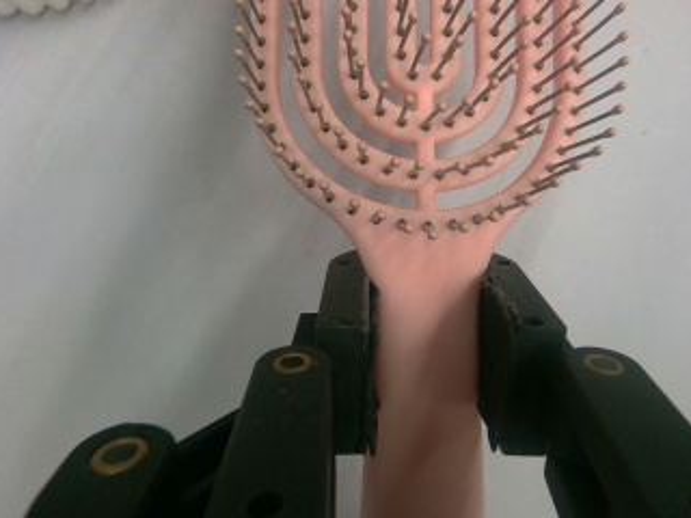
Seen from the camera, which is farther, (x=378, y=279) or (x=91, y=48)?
(x=91, y=48)

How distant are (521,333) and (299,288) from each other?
80 mm

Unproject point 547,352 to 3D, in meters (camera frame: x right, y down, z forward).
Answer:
(0.032, 0.015, 0.072)

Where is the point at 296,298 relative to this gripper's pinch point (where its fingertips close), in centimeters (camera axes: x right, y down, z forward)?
(-3.2, 0.4, 2.7)

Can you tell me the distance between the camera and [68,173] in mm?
141

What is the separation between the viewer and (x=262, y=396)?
0.065 metres

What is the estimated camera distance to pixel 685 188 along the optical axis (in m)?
0.149

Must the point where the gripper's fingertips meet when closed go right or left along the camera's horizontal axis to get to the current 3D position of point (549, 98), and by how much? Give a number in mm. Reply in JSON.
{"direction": "right", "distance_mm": 18}

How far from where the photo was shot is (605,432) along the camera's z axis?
5.5 cm

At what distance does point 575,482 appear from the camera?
6.4 centimetres

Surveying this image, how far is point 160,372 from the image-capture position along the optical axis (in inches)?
5.34

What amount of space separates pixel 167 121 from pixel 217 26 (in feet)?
0.113

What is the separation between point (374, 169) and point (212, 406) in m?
0.091

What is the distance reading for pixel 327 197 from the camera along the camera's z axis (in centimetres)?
8.0

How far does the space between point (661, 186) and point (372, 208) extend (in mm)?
124

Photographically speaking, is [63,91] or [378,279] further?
[63,91]

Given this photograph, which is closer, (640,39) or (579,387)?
(579,387)

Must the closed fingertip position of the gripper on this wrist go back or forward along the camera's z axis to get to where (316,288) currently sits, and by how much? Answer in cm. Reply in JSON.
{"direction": "forward", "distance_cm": 2.8}

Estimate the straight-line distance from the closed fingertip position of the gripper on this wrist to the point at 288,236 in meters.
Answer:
0.048

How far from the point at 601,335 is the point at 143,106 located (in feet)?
0.517

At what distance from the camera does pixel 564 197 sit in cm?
14.7

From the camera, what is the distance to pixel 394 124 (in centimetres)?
7.8

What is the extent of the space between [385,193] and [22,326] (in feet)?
0.378

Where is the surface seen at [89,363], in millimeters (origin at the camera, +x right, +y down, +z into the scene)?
(-71, 29, 135)

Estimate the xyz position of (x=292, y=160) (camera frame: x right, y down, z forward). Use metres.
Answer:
(-0.009, -0.017, 0.081)
